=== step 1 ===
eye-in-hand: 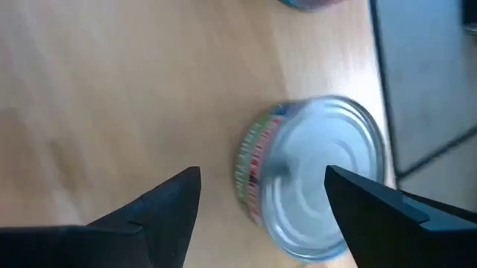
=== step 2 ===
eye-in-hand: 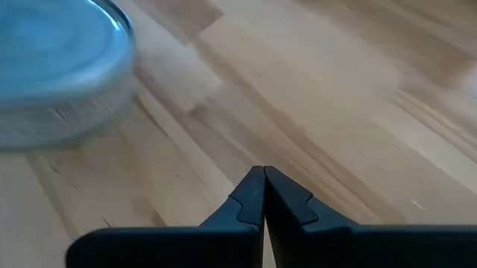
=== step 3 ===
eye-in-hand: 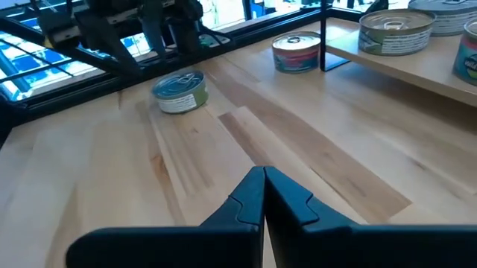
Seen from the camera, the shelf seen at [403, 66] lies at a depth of 0.282 m.
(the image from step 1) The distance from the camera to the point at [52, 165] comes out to 0.097 m.
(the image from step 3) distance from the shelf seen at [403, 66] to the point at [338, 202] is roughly 0.188 m
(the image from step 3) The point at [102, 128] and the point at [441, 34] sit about 0.502 m from each other.
